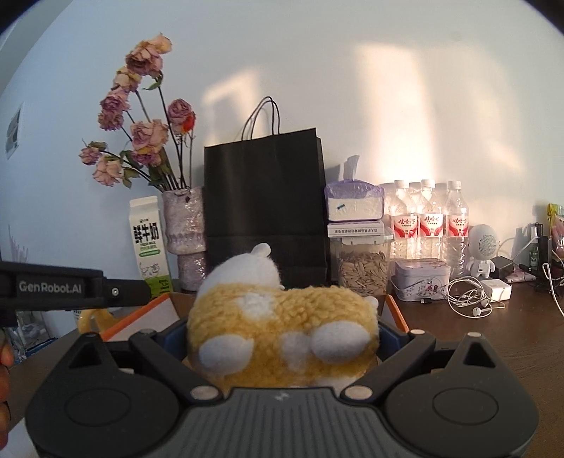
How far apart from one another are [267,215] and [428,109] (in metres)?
0.452

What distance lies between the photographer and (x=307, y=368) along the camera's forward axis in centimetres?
9.7

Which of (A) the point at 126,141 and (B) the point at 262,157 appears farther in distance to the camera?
(A) the point at 126,141

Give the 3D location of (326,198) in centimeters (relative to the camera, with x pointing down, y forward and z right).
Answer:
(-10.0, 45.7, 7.8)

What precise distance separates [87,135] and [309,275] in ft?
3.254

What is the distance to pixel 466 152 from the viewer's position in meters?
0.467

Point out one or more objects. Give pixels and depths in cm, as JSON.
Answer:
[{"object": "tin", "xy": [421, 278], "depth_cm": 43.4}]

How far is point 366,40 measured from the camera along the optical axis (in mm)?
458

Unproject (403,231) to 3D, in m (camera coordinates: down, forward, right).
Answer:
(-0.047, 0.504, 0.251)

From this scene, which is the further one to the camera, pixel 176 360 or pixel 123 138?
pixel 123 138

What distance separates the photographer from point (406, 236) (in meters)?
0.504

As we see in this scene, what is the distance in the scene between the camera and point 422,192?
0.502 meters

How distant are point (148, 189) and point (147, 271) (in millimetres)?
298

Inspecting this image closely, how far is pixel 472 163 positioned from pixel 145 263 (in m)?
0.796

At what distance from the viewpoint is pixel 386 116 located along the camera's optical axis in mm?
500

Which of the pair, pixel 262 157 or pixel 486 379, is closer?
pixel 486 379

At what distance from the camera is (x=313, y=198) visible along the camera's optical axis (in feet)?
1.546

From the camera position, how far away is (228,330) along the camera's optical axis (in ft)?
0.321
